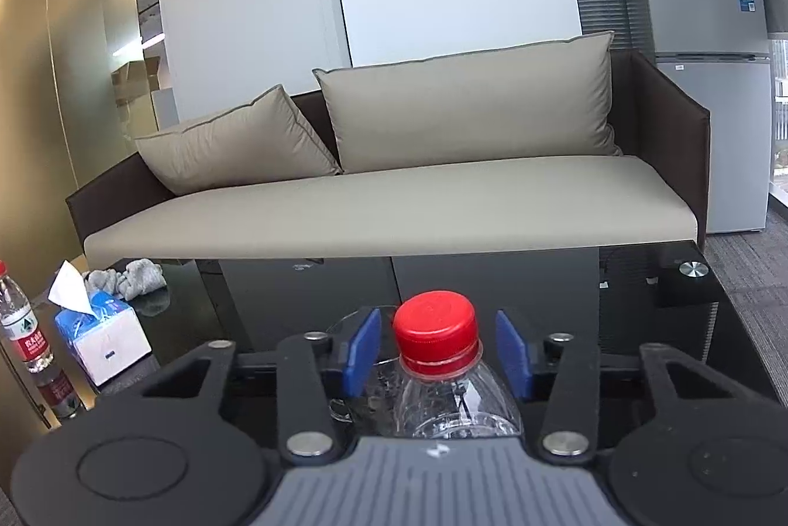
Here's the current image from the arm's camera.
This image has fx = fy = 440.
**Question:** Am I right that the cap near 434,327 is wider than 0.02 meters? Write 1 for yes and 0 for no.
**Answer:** 1

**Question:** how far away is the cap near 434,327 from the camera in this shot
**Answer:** Close to 17.4 centimeters.

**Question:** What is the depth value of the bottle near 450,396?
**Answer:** Looks like 18.1 centimeters.

